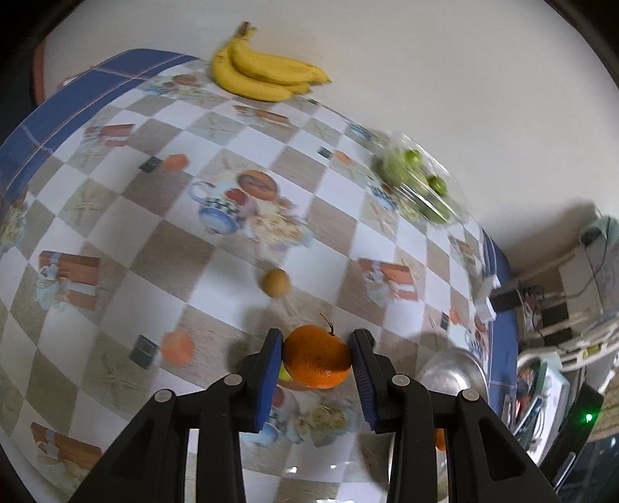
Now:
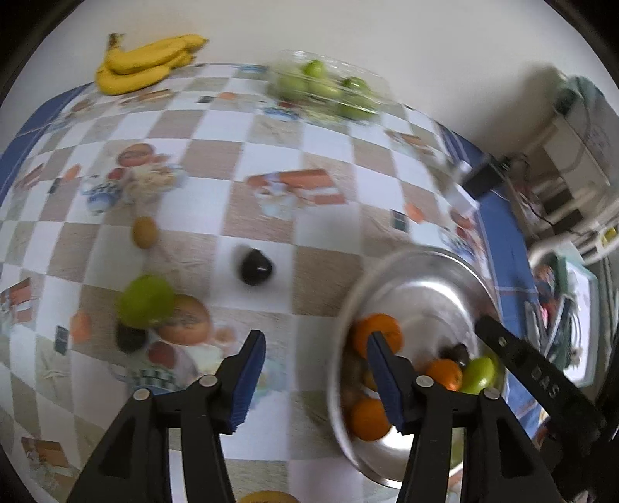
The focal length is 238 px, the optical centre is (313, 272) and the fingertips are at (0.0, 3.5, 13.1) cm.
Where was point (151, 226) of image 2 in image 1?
[286, 279]
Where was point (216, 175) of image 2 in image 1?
[335, 246]
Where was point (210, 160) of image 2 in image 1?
[331, 228]
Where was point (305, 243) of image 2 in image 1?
[389, 328]
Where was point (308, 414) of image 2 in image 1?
[362, 449]
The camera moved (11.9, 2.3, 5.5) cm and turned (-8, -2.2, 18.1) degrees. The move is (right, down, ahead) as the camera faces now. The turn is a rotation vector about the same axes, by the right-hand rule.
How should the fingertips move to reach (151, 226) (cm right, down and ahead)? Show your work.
Match in image 1: (286, 279)
Lens distortion: too large to triangulate
Depth ≈ 16.2 cm
Right of the camera ≈ -13.5 cm
Down from the camera ≈ -3.8 cm
Offset = (right, down, depth) − fingertips = (-13.5, -3.8, 16.2) − (0.0, 3.5, 13.1) = (-13.5, -7.3, 3.1) cm
If I closed now, would that point be between the fingertips? no
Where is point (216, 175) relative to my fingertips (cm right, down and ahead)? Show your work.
Match in image 1: (335, 246)
Lens distortion: too large to triangulate
Depth ≈ 21.4 cm
Right of the camera ≈ -10.0 cm
Down from the camera ≈ -10.0 cm
Offset = (right, down, depth) − fingertips = (-10.0, -10.0, 21.4) − (0.0, 3.5, 13.1) = (-10.0, -13.5, 8.3) cm
If I closed now, would that point be between the fingertips? no
